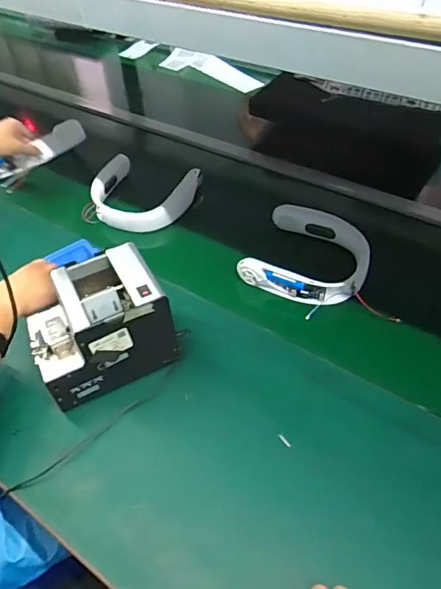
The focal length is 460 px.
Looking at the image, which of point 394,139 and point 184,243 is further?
point 394,139

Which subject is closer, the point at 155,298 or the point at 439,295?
the point at 155,298

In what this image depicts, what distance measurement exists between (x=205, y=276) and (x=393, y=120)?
74.5 cm

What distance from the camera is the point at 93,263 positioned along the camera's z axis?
0.654 metres

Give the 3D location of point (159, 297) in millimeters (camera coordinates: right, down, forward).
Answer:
(-79, 4, 594)

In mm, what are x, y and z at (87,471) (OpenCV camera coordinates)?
(-173, 230, 597)

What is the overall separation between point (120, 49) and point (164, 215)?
124.3 centimetres

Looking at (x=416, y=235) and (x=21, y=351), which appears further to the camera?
(x=416, y=235)

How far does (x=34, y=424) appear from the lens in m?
0.651

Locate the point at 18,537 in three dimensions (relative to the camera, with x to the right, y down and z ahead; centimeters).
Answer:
(-31.8, 38.2, 72.4)

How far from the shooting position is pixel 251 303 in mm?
876

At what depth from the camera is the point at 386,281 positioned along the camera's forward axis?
4.090ft

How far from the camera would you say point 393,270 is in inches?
48.50

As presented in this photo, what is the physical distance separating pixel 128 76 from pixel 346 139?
1.034 meters

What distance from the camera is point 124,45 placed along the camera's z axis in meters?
1.820

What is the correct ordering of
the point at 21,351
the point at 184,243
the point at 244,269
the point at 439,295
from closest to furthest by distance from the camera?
the point at 21,351 < the point at 244,269 < the point at 184,243 < the point at 439,295

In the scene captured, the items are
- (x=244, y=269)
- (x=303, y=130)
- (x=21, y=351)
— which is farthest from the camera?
(x=303, y=130)

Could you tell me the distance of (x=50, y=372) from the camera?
1.982 ft

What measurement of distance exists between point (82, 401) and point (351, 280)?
469 millimetres

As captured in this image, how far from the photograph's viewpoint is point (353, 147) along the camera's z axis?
135.9cm

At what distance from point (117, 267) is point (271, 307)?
12.89 inches

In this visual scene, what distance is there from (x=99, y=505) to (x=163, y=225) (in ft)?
1.809

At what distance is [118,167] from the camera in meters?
1.058
